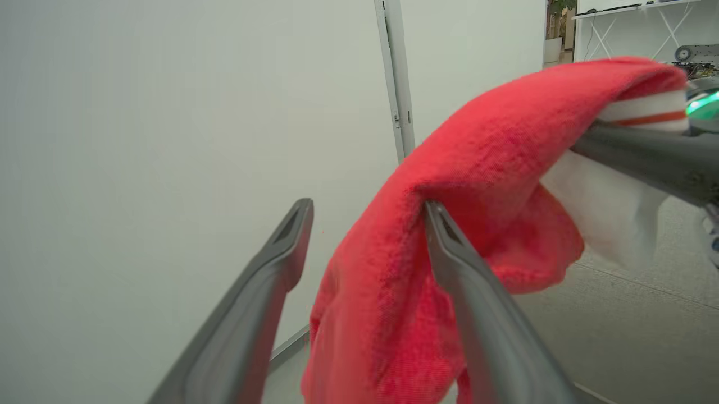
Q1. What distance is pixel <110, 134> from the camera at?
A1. roughly 14.3 inches

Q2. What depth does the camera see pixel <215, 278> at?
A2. roughly 19.9 inches

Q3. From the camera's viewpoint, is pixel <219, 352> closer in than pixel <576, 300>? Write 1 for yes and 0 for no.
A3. 1

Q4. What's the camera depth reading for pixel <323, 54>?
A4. roughly 22.0 inches

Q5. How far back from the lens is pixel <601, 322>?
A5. roughly 14.4 inches

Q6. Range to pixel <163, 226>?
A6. roughly 17.1 inches

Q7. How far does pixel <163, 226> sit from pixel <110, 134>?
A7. roughly 6.1 inches

